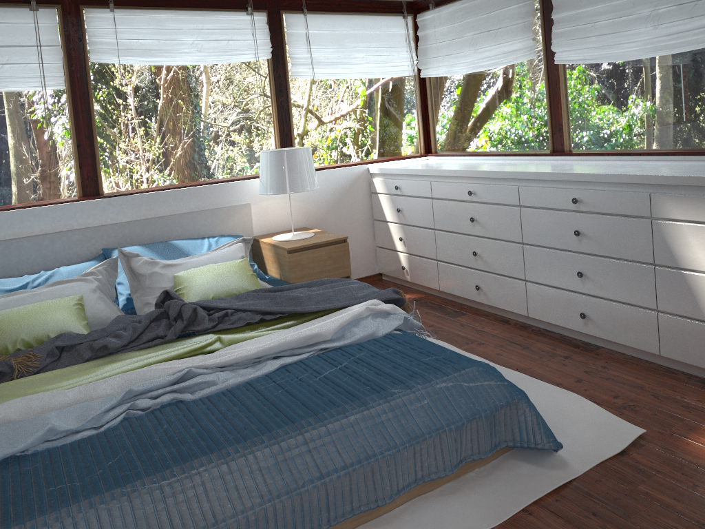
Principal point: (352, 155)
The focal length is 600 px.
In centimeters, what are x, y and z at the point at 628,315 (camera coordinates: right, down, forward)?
(130, 76, 283)

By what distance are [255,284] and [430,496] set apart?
163cm

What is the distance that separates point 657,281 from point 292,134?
263 centimetres

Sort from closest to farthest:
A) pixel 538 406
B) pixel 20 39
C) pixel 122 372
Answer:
pixel 122 372, pixel 538 406, pixel 20 39

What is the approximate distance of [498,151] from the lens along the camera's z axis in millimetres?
4440

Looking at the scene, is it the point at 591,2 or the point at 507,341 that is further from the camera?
the point at 591,2

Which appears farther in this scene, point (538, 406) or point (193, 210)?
point (193, 210)

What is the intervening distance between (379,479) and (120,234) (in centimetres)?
245

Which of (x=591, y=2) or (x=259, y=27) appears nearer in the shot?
(x=591, y=2)

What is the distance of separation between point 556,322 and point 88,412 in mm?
2320

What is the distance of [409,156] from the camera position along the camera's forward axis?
196 inches

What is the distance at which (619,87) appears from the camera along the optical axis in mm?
3549

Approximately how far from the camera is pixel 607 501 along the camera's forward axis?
1.84m

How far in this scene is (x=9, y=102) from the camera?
3.54 m

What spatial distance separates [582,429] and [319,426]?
104 cm

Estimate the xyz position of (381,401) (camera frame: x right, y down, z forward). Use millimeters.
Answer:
(97, 817, 1997)

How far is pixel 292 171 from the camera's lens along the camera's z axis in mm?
3791

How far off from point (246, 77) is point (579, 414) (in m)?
3.00

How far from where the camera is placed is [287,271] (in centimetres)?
365

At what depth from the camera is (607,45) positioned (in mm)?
3474

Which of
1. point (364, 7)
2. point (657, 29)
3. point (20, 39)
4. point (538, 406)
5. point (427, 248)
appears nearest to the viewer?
point (538, 406)

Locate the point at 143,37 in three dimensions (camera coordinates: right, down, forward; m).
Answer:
(-1.35, -0.76, 3.89)

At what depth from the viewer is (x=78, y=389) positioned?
2.12m
